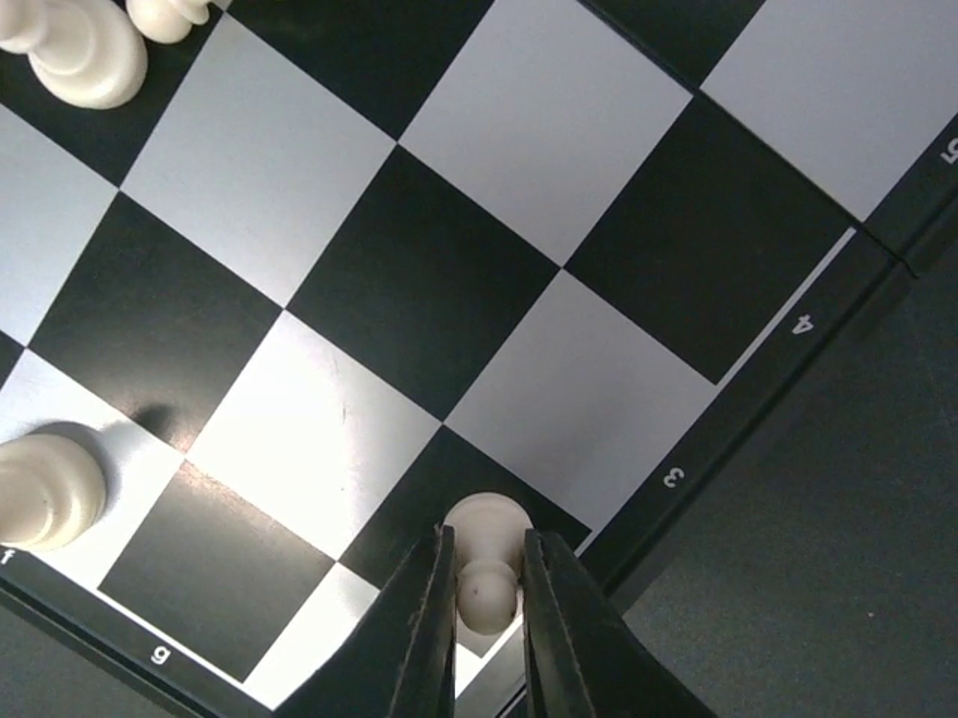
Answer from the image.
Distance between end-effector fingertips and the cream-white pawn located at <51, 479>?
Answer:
2.8 in
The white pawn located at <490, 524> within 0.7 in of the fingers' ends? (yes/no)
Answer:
Yes
